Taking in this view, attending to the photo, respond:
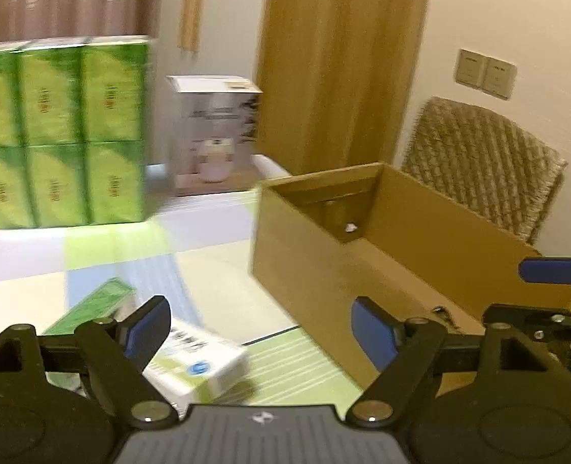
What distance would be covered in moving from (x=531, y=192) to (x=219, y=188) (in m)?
0.649

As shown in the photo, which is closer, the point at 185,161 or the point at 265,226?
the point at 265,226

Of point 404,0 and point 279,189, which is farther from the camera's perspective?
point 404,0

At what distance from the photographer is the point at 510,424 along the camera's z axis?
5.2 centimetres

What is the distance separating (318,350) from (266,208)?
0.531ft

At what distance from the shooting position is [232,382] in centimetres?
28.2

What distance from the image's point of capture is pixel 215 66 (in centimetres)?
86.2

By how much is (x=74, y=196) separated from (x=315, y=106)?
0.571 m

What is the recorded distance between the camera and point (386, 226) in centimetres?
54.6

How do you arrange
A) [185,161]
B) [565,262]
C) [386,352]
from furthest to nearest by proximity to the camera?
[185,161], [565,262], [386,352]

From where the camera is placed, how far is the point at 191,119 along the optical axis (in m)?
0.544

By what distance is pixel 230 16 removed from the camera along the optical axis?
2.480 ft

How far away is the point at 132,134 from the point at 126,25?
0.996m

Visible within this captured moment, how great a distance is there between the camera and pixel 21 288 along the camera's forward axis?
36.5cm

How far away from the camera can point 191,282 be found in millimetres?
441

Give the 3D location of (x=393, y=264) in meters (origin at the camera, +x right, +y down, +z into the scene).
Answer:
(0.159, 0.048, 0.538)

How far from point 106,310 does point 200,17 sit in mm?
866

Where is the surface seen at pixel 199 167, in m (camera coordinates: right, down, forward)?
(-0.139, -0.104, 0.594)

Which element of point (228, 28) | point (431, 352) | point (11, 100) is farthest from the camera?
point (228, 28)

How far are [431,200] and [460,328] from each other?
0.171m

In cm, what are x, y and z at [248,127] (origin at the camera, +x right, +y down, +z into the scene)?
(-5.9, -16.8, 59.3)

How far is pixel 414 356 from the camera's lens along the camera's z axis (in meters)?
0.082
